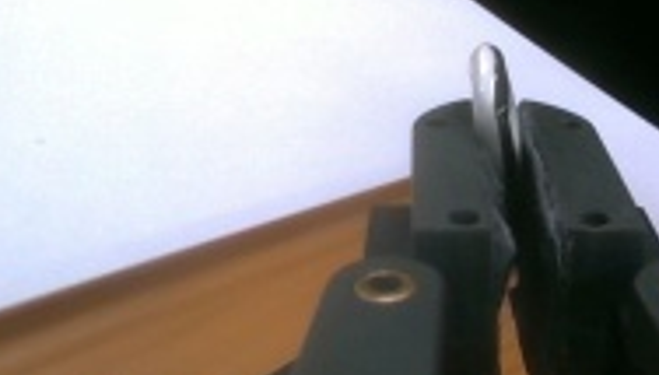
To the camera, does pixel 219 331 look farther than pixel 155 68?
No

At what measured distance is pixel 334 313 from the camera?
0.070 m

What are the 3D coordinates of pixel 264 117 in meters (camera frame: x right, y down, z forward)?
(-0.033, -0.037, 0.405)

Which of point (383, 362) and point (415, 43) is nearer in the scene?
point (383, 362)

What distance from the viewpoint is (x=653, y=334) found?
65mm

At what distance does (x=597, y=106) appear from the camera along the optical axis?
57.8 centimetres

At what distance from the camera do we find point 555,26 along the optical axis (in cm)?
130.2

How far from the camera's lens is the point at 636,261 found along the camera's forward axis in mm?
76

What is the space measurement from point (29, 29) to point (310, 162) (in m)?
0.154

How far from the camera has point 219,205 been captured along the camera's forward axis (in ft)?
1.112

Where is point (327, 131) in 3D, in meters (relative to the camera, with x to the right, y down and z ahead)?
(0.000, -0.031, 0.415)

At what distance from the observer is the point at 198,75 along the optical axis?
41.4cm

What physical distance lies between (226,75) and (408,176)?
0.383ft

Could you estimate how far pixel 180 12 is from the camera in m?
0.465

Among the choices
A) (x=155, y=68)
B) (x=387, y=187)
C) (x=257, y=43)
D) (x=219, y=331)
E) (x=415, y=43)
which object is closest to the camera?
(x=219, y=331)

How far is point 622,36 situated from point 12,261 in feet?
3.770

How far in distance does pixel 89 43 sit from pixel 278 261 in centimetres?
16.8

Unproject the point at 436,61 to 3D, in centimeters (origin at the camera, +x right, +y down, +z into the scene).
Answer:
(7.8, -9.1, 53.9)

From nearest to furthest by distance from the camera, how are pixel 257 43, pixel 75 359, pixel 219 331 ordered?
pixel 75 359 < pixel 219 331 < pixel 257 43

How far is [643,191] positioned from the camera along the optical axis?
491 millimetres

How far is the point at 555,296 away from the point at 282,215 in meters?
0.272

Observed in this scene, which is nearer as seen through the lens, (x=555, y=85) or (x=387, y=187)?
(x=387, y=187)
